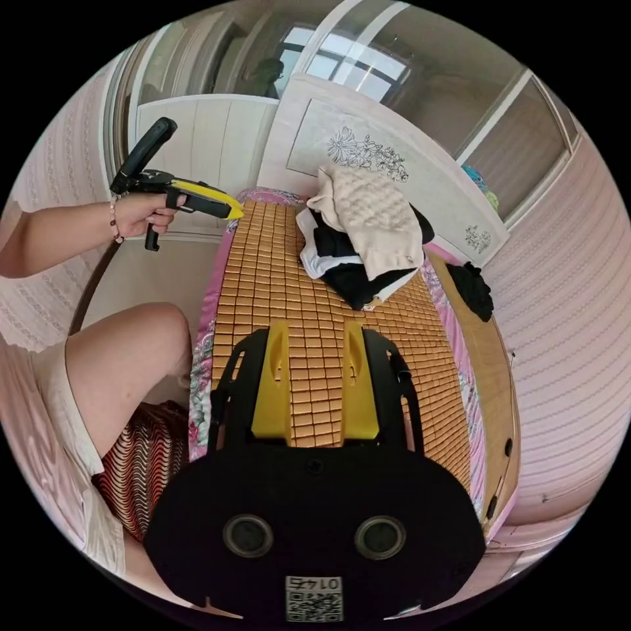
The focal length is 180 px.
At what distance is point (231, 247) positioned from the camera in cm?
52.1

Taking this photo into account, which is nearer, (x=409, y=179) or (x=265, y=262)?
(x=265, y=262)

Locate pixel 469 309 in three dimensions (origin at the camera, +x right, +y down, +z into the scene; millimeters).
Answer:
(1089, -86, 1047)

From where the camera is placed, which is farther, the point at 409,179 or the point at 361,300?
the point at 409,179

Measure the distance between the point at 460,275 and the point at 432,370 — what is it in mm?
992

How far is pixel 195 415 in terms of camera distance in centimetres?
31.5

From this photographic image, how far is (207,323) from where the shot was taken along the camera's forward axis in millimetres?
399

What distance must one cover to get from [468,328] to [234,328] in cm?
124.3

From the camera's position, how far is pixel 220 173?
29.25 inches

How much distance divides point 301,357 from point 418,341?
473mm

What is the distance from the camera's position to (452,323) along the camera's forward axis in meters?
0.84

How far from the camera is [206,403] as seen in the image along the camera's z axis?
32.5cm

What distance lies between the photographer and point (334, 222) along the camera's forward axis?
0.40m

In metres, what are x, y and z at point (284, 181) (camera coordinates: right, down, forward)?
(-0.156, -0.677, 0.731)

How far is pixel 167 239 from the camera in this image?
102.6 centimetres

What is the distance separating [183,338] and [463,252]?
74.46 inches

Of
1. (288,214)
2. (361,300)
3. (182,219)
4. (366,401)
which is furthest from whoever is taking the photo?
(182,219)

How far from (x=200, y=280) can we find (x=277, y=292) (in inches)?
32.49

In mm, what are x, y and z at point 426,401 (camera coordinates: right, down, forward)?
(376, 271, 535)

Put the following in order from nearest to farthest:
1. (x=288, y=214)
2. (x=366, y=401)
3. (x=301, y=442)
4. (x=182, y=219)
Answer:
1. (x=366, y=401)
2. (x=301, y=442)
3. (x=288, y=214)
4. (x=182, y=219)

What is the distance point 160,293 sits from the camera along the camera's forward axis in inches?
34.31

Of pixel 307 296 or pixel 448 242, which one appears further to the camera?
pixel 448 242

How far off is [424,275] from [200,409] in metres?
1.14
